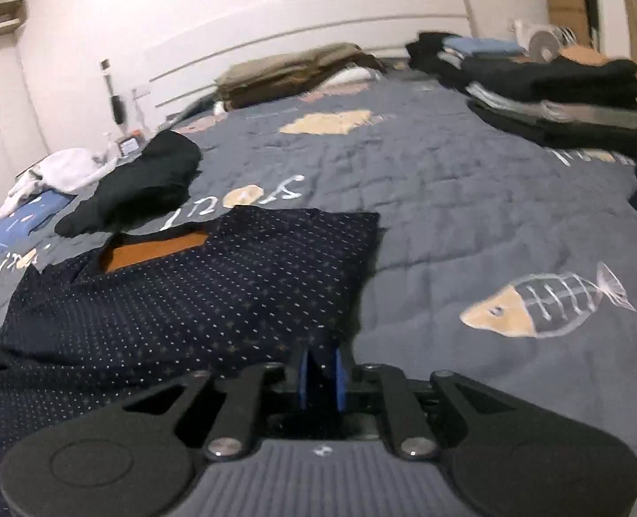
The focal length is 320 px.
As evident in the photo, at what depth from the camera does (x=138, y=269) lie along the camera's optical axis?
28.2 centimetres

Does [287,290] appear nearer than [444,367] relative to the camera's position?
No

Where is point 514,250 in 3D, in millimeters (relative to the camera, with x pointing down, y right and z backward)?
(-8, 155, -227)

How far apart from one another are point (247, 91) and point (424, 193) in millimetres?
1146

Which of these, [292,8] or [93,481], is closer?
[93,481]

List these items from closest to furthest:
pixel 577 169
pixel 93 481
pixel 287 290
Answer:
pixel 93 481, pixel 287 290, pixel 577 169

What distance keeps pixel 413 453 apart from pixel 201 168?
25.54 inches

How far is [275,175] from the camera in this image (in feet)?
1.53

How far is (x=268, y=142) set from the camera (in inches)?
26.23

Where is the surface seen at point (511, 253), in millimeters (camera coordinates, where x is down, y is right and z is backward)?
(-5, 151, -226)

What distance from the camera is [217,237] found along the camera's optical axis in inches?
11.91

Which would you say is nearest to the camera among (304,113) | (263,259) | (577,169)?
(263,259)

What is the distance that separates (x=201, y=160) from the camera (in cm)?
66.3

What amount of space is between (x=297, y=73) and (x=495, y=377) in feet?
4.33

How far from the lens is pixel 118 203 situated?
1.407ft

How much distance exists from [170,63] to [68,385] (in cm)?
178.3

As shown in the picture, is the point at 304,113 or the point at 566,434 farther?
the point at 304,113

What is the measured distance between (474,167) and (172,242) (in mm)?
373

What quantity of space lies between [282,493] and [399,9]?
1750mm

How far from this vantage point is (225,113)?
3.949 ft

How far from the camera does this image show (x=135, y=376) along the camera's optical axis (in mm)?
173

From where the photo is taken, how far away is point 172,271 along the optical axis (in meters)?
0.27

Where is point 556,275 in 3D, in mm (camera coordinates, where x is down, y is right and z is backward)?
(10, 174, -193)
